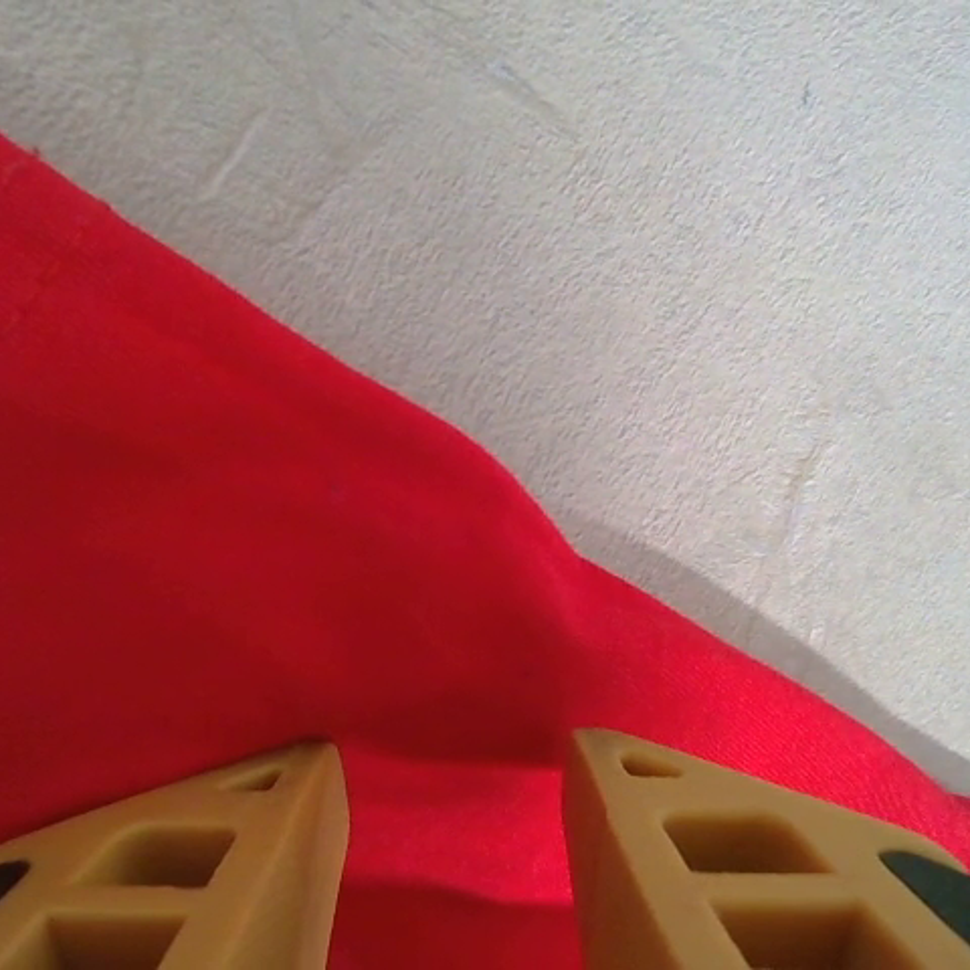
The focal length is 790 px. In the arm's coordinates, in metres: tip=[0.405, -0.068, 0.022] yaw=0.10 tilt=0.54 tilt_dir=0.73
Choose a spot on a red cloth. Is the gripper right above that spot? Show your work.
Red cloth: at (124, 544)
Going straight down, the gripper lands at: (443, 767)
Error right in the picture ≈ -0.034 m
Error up in the picture ≈ 0.031 m
Picture right, in the arm's axes = (cos(yaw), sin(yaw)) = (cos(0.10), sin(0.10)) = (0.995, 0.100)
Picture up, in the arm's axes = (-sin(yaw), cos(yaw)) = (-0.100, 0.995)
Move = error right × picture right + error up × picture up = -0.034 × (0.995, 0.100) + 0.031 × (-0.100, 0.995) = (-0.037, 0.027) m
New position = tip + move = (0.405, -0.068) + (-0.037, 0.027) = (0.368, -0.041) m
Length of the move = √((-0.037)² + 0.027²) = 0.046 m
Lined up (within 0.02 m)? 0.046 ≥ 0.02, so no
